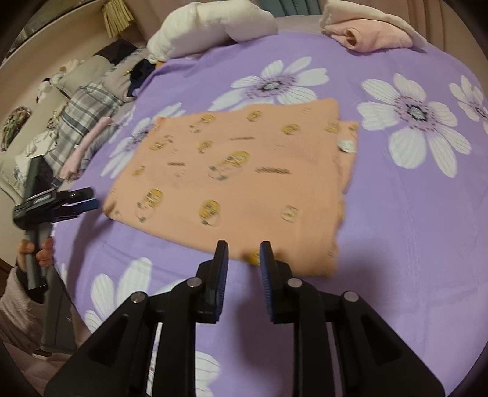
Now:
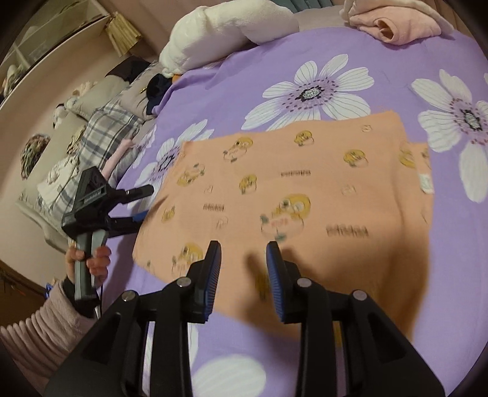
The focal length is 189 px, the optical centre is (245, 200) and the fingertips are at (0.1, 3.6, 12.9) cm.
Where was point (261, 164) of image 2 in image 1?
[217, 134]
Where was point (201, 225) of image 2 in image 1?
[164, 177]
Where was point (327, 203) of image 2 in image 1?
[262, 156]
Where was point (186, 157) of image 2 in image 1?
[159, 130]
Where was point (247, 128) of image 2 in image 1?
[213, 109]
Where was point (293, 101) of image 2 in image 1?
[254, 91]
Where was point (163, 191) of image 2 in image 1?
[136, 156]
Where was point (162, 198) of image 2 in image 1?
[135, 160]
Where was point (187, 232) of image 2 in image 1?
[152, 182]
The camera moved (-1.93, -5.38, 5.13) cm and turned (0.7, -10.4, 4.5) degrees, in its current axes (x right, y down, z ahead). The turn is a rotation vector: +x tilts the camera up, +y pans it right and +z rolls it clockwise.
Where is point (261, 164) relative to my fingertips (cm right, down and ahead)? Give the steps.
In image 1: (217, 134)
Lens distortion: too large to triangulate
Depth: about 23.1 cm
Right of the camera = (x - centre x) * depth / focal length = (261 - 245) * 23.1 / 189 = 2.0 cm
Down from the camera = (y - centre y) * depth / focal length = (164 - 200) * 23.1 / 189 = -4.4 cm
Offset = (right, down, depth) - fingertips = (2.0, -4.4, 23.1) - (0.1, 3.6, 12.9) = (1.9, -8.0, 10.2) cm
Between the fingers? no
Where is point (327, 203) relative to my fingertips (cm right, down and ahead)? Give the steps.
In image 1: (262, 156)
Lens distortion: small
With the camera's turn undone = (262, 156) rotated by (-0.7, 10.4, -4.5) degrees = (294, 154)
Disparity in y = 154 - 203 = -49 px
Pixels from centre = 154 - 200 = -46 px
Depth = (focal length * move down - pixels from centre * move ahead) / disparity = (189 * (-5.38) - (-46) * 5.13) / (-49) = (-1016.82 - (-235.98)) / (-49) = -780.84 / (-49) = 15.9 cm
Right of the camera: about 7.5 cm
Down from the camera: about 0.3 cm
Offset = (right, down, depth) - fingertips = (7.5, 0.3, 15.9) - (0.1, 3.6, 12.9) = (7.4, -3.3, 3.0) cm
Between the fingers? no
